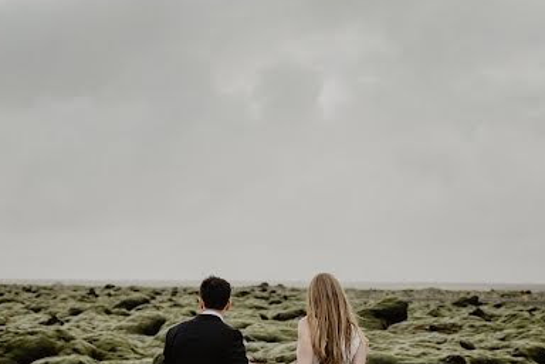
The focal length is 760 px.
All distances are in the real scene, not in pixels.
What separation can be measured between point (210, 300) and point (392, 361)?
20.1 m

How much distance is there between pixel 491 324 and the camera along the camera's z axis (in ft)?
154

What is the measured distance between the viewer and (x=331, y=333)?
32.7 feet

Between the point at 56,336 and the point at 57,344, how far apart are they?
40.2 inches

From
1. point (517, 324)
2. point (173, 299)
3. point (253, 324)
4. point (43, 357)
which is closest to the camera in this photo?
point (43, 357)

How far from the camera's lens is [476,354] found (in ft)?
103

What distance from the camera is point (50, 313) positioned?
4466 centimetres

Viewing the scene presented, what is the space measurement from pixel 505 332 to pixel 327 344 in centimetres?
3551

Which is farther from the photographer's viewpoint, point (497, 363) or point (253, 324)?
point (253, 324)

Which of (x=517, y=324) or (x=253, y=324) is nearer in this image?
(x=253, y=324)

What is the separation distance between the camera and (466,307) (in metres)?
60.9

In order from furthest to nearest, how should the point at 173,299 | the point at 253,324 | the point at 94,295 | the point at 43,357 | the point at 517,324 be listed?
the point at 94,295
the point at 173,299
the point at 517,324
the point at 253,324
the point at 43,357

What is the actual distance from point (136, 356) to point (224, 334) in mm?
20544

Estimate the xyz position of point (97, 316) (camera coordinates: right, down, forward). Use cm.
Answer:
(-1028, 791, 4356)

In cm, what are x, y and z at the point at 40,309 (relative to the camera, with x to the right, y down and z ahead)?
(-1587, 875, 5068)

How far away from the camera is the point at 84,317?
42478mm

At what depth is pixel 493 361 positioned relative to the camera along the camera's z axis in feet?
100

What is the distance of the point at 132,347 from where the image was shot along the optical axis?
99.4 ft

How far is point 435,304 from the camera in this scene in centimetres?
6748

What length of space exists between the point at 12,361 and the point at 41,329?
365 cm

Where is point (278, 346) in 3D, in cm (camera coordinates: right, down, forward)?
(24, 693, 3158)

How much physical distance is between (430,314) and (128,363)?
32.4m
